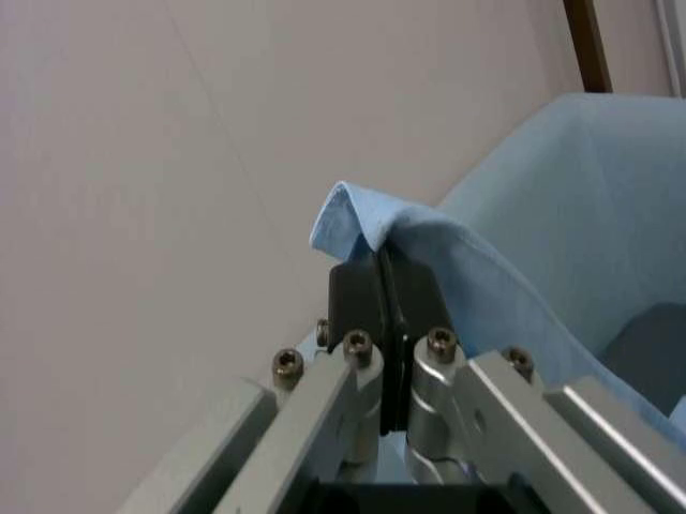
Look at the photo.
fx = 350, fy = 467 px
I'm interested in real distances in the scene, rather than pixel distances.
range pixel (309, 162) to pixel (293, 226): 85 mm
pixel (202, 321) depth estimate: 505 mm
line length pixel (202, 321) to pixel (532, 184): 614 mm
